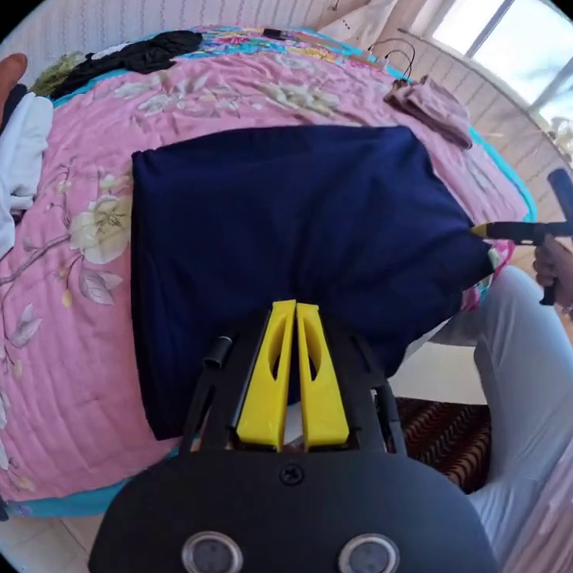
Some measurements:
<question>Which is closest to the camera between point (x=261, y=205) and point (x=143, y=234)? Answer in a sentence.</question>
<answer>In the depth comparison of point (x=261, y=205) and point (x=143, y=234), the closer one is point (x=143, y=234).</answer>
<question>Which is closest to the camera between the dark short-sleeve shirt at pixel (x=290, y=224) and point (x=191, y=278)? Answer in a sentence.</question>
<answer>In the depth comparison of the dark short-sleeve shirt at pixel (x=290, y=224) and point (x=191, y=278), the closer one is point (x=191, y=278).</answer>
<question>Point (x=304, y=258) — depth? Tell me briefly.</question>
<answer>The depth of point (x=304, y=258) is 8.1 in.</answer>
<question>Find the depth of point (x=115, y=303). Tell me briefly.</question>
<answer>Measured from the camera, point (x=115, y=303) is 6.7 in away.</answer>
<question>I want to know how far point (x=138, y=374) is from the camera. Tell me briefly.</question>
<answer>The picture puts point (x=138, y=374) at a depth of 6.1 in.</answer>
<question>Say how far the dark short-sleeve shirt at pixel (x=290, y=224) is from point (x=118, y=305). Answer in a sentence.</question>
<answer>The vector from the dark short-sleeve shirt at pixel (x=290, y=224) to point (x=118, y=305) has a length of 7.2 in.</answer>
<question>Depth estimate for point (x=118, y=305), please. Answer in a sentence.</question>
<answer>From the viewpoint of this photo, point (x=118, y=305) is 6.7 in away.</answer>
